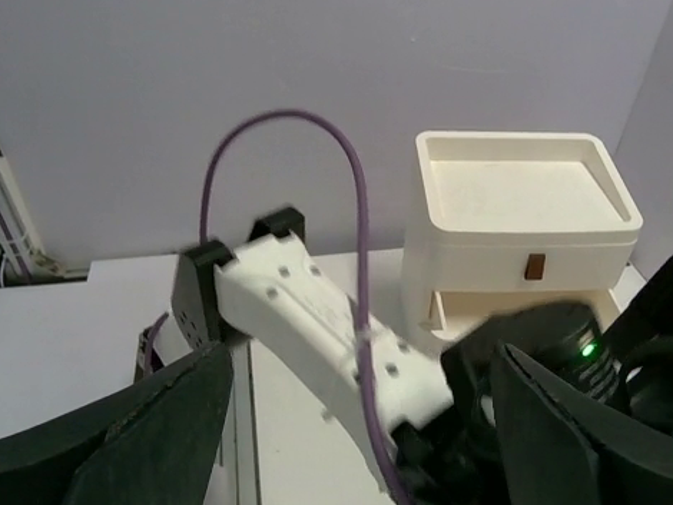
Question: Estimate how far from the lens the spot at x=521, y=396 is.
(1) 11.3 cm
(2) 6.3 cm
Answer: 1

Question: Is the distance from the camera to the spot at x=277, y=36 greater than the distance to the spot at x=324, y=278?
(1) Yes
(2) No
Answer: 1

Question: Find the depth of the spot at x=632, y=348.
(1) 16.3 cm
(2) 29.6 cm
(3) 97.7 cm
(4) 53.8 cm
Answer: 2

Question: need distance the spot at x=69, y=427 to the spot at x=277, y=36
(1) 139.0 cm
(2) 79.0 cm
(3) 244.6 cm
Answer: 2

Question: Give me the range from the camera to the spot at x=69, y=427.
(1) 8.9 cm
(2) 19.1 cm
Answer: 1

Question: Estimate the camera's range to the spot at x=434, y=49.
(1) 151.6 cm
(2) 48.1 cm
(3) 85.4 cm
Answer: 3

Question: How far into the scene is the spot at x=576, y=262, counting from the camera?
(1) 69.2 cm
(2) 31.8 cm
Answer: 1

